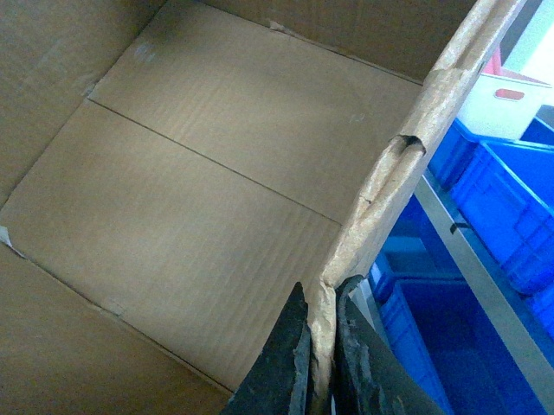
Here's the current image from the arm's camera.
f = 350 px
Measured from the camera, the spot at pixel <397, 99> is 293 mm away.
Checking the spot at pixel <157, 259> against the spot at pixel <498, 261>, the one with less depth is the spot at pixel <157, 259>.
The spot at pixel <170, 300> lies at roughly 262 mm from the camera.
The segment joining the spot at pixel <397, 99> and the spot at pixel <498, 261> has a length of 612 mm.
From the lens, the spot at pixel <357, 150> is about 285 mm away.
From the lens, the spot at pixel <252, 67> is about 322 mm away.
